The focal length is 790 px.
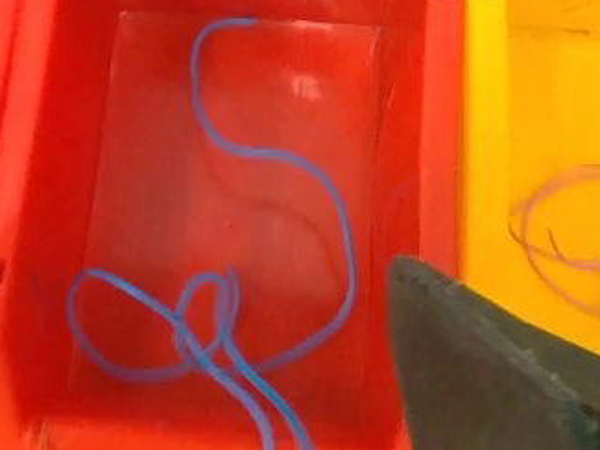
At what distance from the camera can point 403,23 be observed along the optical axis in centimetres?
25.0

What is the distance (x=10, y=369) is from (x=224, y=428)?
0.06 meters

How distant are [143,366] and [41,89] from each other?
0.350 feet

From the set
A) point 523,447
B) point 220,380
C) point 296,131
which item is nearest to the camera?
point 523,447

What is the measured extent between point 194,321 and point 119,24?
115 mm

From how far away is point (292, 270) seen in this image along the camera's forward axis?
27.9 cm

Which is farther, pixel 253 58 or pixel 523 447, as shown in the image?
pixel 253 58

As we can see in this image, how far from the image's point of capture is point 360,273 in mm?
280

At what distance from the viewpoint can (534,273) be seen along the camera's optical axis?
0.28 metres

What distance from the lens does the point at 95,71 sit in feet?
0.87

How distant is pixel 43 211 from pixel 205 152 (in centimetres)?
8.1

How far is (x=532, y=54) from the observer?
29.9 centimetres

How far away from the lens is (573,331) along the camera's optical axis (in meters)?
0.28

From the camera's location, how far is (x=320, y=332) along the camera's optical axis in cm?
27.4

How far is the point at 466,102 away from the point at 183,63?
4.74 inches

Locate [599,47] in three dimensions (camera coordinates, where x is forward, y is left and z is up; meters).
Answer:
(0.300, -0.106, 0.065)

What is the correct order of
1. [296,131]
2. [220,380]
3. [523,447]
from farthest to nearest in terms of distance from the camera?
[296,131], [220,380], [523,447]

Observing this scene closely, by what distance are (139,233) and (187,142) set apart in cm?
3.7

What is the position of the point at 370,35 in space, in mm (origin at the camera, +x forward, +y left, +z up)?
(297, -25, 70)

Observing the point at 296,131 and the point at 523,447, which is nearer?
the point at 523,447

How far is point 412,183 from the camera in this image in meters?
0.22

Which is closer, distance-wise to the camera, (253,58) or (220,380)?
(220,380)

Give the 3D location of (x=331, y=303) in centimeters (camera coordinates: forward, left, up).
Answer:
(27.7, -0.9, -2.6)
